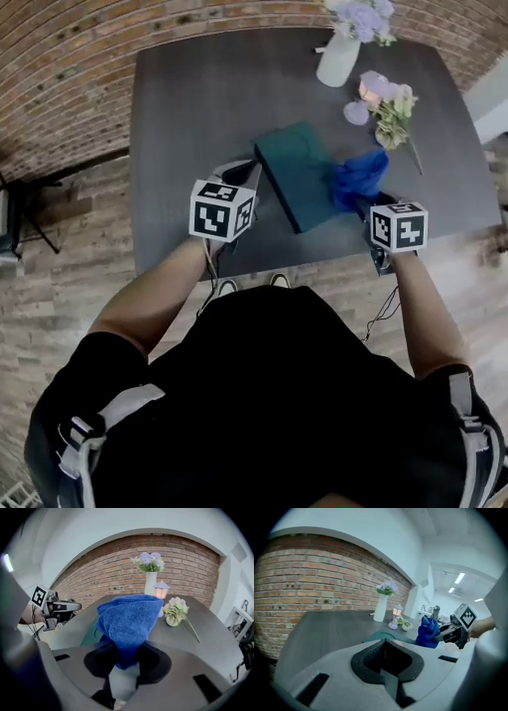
How far apart are the box seen at (380, 635) and the cloth seen at (427, 632) in real space, point to point? Round it.
7 inches
how far away is the cloth seen at (427, 632) from the camera in this shot
Round it.
7 inches
Of the box seen at (380, 635) and point (355, 608), is the latter farther from the camera? Return a boolean.
True
Looking at this photo, what's the depth of point (358, 640)? Round it.
10 inches
Is point (427, 626) further away from the camera than point (329, 619)? Return a boolean.
False
If I'm looking through this camera, how far away is point (335, 607)? Round it.
19 inches
